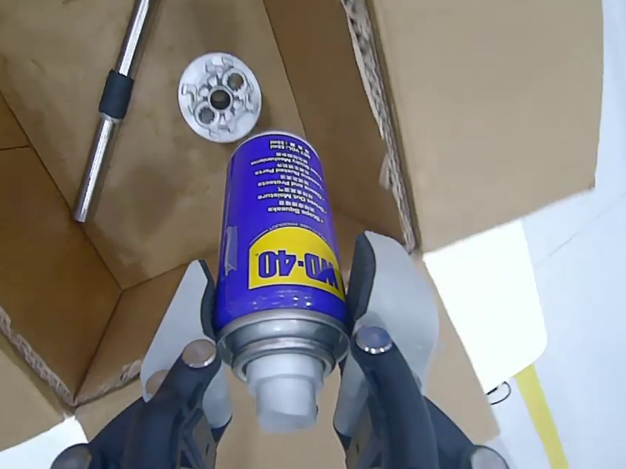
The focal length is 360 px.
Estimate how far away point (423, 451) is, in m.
0.067
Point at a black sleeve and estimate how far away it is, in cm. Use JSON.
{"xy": [124, 83], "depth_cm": 27.3}
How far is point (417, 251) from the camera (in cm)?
22.6
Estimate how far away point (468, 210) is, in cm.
21.7
